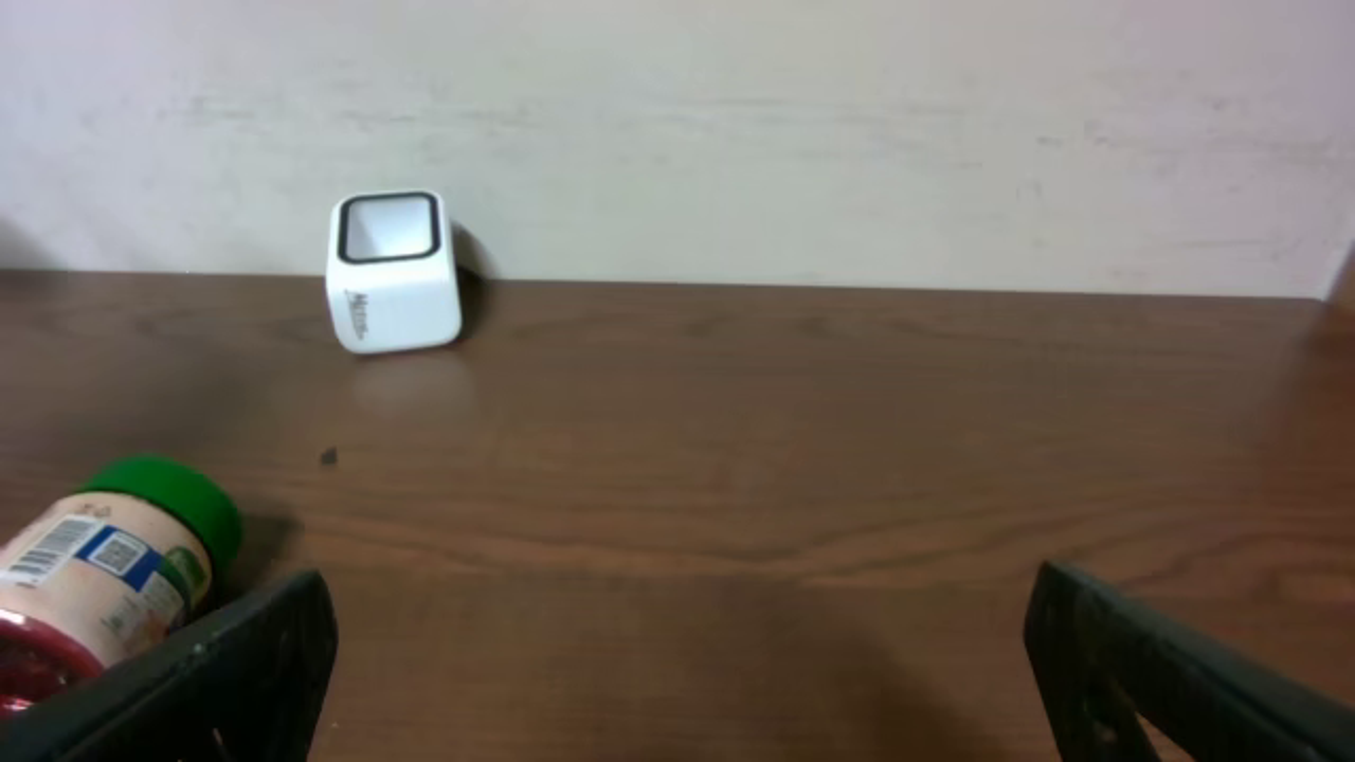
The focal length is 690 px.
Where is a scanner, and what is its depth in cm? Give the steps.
Pixel: (394, 269)
Edges: (324, 279), (455, 264)
Apparent size = sqrt((455 - 324)**2 + (279 - 264)**2) = 132 px
Physical size ~ 8.7 cm
Depth = focal length * physical size / apparent size = 690 * 8.7 / 132 = 45.5 cm
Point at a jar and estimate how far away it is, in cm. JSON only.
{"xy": [104, 572], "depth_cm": 24.2}
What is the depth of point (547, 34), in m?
0.51
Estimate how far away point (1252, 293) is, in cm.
58.3
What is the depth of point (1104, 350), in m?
0.50
